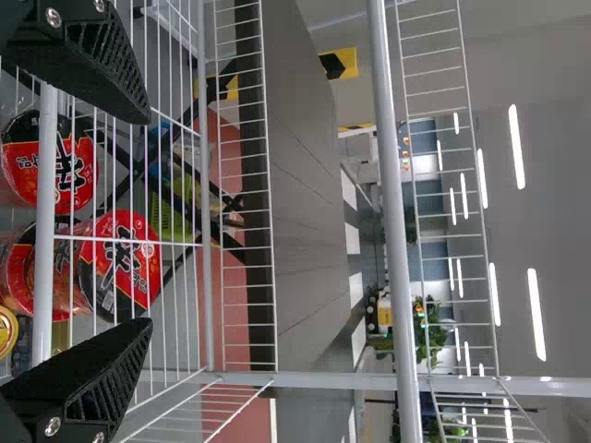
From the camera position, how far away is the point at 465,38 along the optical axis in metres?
1.436

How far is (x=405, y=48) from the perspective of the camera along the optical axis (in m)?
1.516

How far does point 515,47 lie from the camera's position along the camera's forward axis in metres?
1.495

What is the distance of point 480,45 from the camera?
4.808ft

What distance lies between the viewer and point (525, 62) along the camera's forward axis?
1.612 metres

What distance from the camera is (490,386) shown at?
0.418m

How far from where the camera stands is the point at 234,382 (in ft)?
1.646

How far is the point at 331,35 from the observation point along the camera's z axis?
1.624 meters

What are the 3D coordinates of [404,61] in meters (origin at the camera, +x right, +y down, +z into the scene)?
(0.452, -0.681, 1.554)

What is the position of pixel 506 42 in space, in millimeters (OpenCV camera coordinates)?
(839, -718, 1462)

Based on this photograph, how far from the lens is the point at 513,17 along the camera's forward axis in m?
1.387

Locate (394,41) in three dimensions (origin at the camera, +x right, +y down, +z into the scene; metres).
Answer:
(0.402, -0.756, 1.529)
